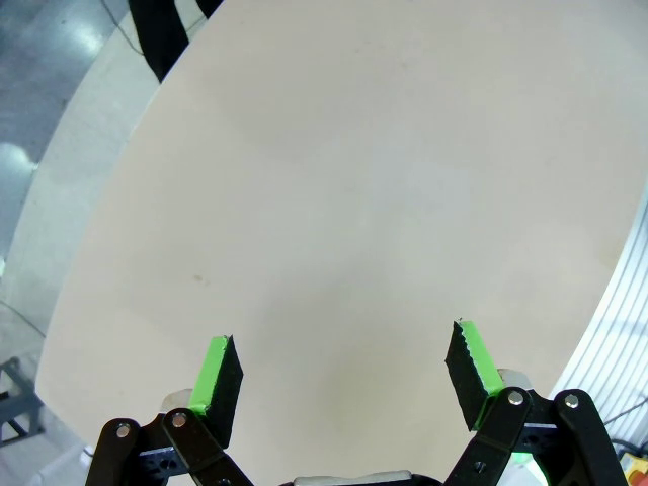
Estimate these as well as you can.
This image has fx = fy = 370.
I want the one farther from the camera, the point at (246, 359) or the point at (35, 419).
the point at (35, 419)
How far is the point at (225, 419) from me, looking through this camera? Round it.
0.11 m
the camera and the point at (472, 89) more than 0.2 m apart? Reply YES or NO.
YES
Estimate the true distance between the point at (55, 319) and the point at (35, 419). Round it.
1.67 m
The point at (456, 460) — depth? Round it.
0.38 m
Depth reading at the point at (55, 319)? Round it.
0.41 m
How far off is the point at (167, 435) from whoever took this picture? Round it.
0.09 m
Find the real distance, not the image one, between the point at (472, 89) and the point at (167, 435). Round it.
0.43 m
